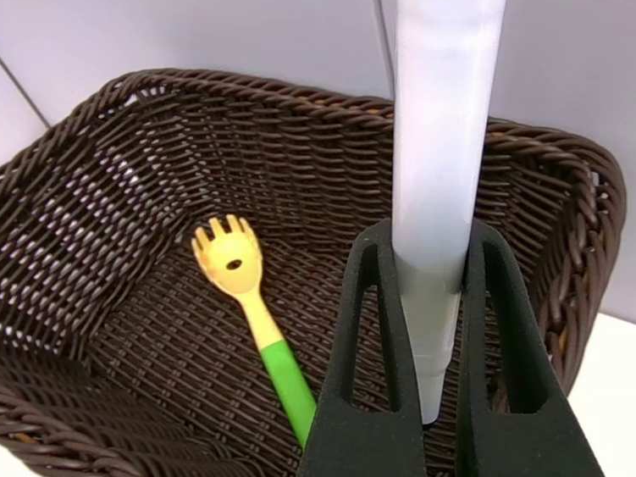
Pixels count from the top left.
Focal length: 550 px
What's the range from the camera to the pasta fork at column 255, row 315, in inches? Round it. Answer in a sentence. The range from the camera to the pasta fork at column 255, row 315 is 12 inches.
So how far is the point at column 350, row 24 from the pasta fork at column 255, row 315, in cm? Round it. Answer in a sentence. Taking depth into account, the point at column 350, row 24 and the pasta fork at column 255, row 315 are 15 centimetres apart.
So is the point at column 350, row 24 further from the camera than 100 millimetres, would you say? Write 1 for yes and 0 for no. 1
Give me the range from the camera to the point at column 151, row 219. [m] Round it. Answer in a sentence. The point at column 151, row 219 sits 0.36 metres from the camera.
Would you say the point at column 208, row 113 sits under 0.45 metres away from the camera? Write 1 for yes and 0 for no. 1
